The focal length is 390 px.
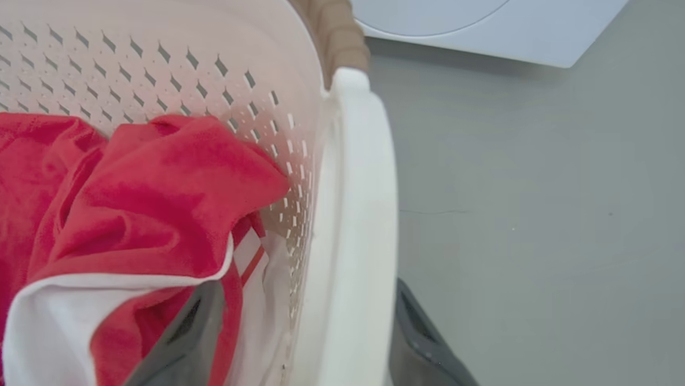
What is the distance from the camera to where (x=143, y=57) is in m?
0.16

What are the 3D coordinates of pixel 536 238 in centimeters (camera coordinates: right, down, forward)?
(10.5, 2.6, 22.2)

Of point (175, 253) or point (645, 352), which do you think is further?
point (645, 352)

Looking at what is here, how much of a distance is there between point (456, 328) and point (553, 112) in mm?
147

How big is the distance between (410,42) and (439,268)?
147 mm

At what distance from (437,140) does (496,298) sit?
0.10m

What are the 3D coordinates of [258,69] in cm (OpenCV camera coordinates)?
(-3.0, -4.3, 14.2)

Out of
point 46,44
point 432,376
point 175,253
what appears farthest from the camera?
point 46,44

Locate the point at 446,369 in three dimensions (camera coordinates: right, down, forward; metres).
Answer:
(0.020, 0.034, 0.074)

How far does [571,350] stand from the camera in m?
0.20

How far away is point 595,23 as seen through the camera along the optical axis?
25.0cm

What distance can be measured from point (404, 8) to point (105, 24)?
0.553 ft

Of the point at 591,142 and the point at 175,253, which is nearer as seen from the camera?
the point at 175,253

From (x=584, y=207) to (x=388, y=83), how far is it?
13.5 centimetres

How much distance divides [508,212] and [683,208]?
0.311ft

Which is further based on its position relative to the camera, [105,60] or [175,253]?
[105,60]

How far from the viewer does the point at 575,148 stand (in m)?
0.25

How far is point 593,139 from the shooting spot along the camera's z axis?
0.820ft

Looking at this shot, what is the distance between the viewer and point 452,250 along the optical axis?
21.9cm

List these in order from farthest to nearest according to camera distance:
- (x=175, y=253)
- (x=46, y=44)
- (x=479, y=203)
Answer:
(x=479, y=203), (x=46, y=44), (x=175, y=253)

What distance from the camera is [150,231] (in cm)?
11.9

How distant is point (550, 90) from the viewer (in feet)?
0.87

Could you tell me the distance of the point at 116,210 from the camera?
12.0cm
